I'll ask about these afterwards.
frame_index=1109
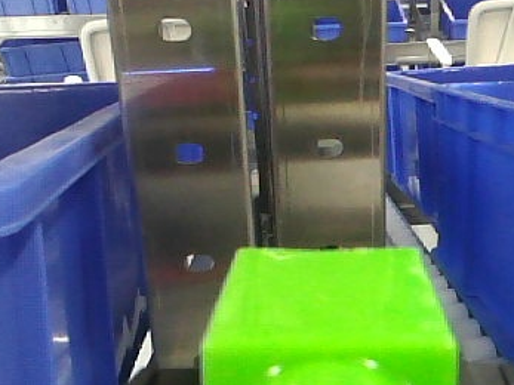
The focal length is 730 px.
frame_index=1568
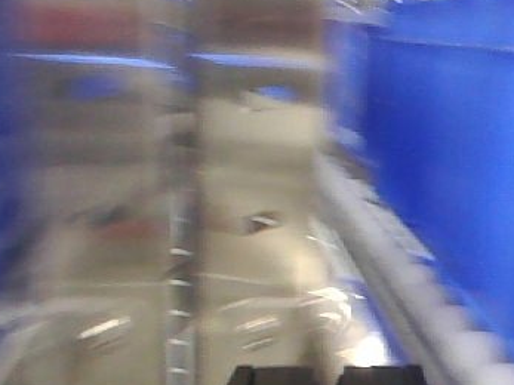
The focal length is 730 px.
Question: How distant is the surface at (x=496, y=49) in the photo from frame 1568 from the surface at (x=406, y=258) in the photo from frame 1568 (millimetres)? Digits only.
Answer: 152

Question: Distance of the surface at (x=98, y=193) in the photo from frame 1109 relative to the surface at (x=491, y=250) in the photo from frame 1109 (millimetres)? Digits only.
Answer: 264

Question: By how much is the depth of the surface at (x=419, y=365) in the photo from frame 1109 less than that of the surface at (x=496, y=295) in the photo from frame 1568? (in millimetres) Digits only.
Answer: 264

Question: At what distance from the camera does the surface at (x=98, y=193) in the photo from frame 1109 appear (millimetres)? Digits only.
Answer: 304

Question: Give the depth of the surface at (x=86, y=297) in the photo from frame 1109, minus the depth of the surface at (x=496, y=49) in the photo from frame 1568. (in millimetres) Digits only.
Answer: -65

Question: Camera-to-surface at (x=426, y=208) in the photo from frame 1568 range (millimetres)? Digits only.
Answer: 472

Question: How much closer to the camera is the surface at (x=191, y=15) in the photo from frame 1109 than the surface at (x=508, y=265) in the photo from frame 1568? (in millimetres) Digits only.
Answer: 64

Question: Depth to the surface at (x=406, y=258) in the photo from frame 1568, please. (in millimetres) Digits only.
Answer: 458

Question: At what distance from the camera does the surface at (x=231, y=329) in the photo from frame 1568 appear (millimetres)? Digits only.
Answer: 295

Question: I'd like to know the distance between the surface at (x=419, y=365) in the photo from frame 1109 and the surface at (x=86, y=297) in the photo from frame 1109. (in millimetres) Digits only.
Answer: 230

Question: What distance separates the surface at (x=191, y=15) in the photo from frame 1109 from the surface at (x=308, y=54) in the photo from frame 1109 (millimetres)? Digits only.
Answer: 57

